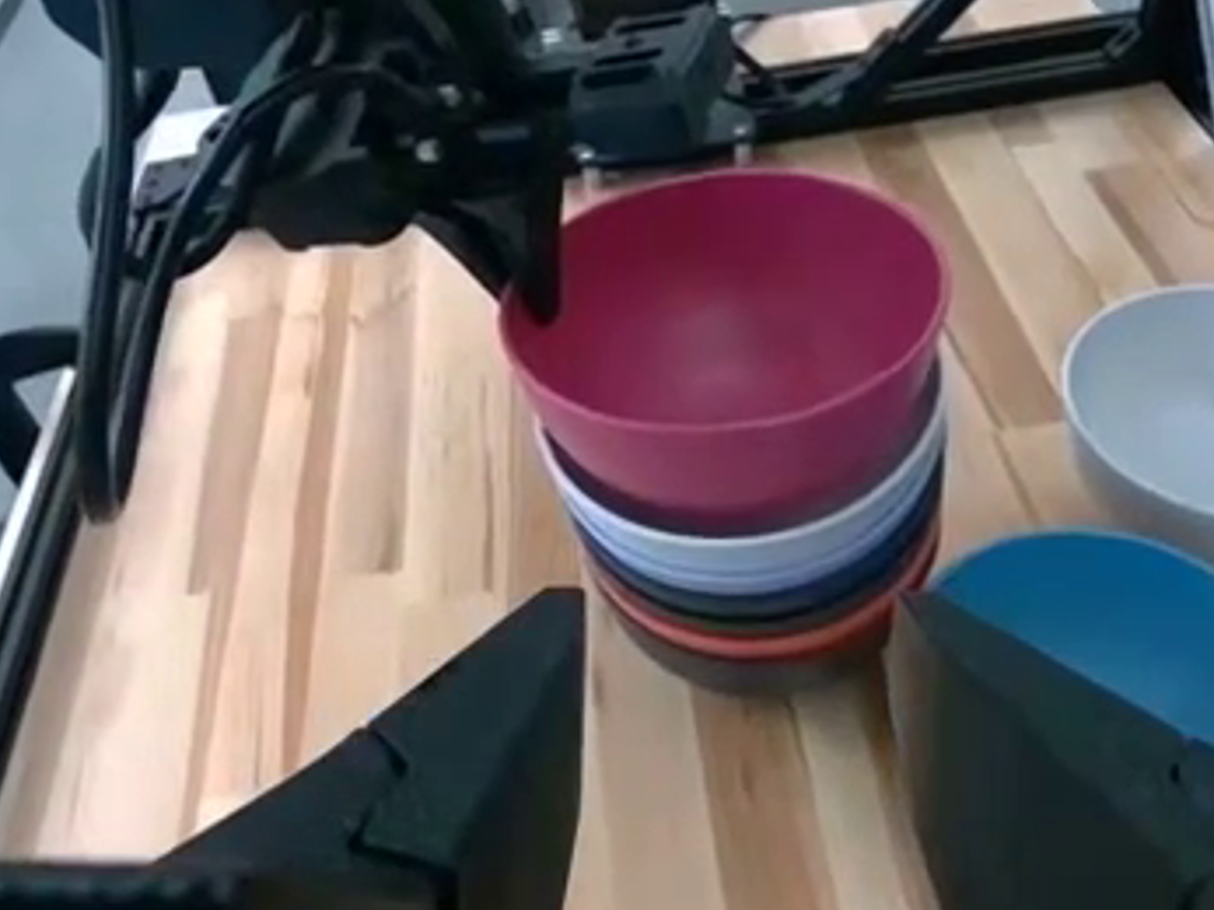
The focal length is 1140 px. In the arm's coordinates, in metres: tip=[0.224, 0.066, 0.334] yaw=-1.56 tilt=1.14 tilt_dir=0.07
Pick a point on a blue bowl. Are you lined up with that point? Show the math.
Blue bowl: at (1110, 600)
Spot straight below the gripper: below the image
Gap right in the image ≈ 0.139 m
Gap up in the image ≈ 0.226 m
Image right, in the arm's axes = (cos(yaw), sin(yaw)) = (cos(-1.56), sin(-1.56)) = (0.011, -1.000)
Image up, in the arm's axes = (-sin(yaw), cos(yaw)) = (1.000, 0.011)
Move = gap right × image right + gap up × image up = 0.139 × (0.011, -1.000) + 0.226 × (1.000, 0.011) = (0.228, -0.137) m
Goal = tip + move = (0.224, 0.066) + (0.228, -0.137) = (0.452, -0.071) m
Distance to move = √(0.228² + (-0.137)²) = 0.266 m
Lined up (within 0.02 m)? 0.266 ≥ 0.02, so no
